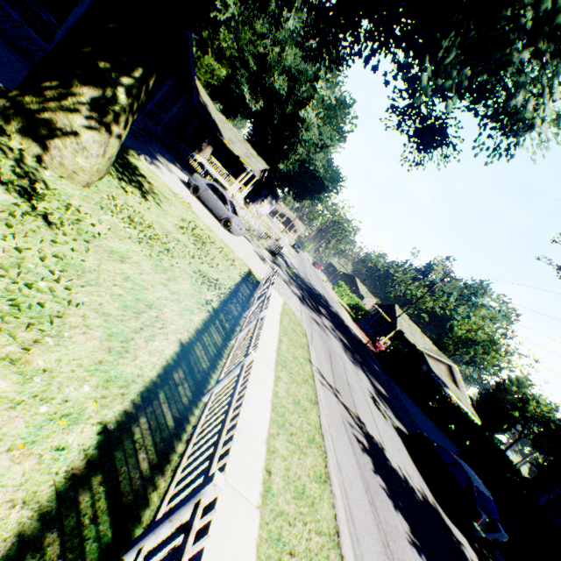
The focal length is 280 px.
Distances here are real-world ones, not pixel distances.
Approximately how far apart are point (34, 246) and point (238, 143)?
119 ft

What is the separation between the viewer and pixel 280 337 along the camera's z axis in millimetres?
10797

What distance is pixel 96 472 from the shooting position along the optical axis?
3.05 metres

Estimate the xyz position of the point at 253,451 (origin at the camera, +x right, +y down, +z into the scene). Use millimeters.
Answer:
(-479, 3071, 5027)

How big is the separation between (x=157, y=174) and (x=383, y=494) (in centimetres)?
1677

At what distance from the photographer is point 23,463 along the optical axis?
8.68 feet

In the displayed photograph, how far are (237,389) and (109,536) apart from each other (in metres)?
1.98

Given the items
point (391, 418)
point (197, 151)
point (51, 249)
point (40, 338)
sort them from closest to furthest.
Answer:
point (40, 338) → point (51, 249) → point (391, 418) → point (197, 151)

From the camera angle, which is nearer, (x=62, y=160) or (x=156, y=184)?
(x=62, y=160)

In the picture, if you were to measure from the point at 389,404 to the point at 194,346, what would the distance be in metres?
16.4

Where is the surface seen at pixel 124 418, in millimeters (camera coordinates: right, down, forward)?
(-2072, 1839, 3736)

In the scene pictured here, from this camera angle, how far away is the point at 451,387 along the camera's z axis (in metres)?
39.2

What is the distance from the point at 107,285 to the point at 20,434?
10.2 ft

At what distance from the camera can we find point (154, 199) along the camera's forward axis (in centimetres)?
1162

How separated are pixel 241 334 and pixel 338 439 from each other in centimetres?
444

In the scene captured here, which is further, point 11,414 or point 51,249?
point 51,249

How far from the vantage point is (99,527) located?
2.73 metres

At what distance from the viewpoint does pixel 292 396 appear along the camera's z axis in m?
7.84

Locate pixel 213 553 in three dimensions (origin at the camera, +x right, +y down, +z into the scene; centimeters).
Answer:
(-78, 318, 326)

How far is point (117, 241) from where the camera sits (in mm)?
6910

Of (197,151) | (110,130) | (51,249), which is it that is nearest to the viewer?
(51,249)

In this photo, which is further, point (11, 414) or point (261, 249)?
point (261, 249)

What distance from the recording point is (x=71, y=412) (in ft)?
10.8
